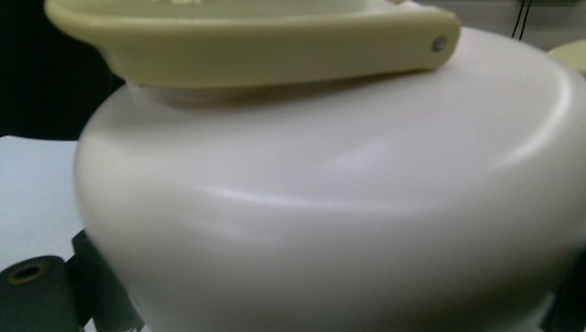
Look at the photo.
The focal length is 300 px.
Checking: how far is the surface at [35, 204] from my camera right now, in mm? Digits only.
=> 216
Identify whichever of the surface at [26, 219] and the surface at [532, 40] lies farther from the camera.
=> surface at [532, 40]
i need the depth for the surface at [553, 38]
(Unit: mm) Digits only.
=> 976
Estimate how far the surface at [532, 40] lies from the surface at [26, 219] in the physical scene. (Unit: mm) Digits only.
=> 1354
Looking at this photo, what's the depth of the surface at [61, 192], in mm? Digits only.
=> 223
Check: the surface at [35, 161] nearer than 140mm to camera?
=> No
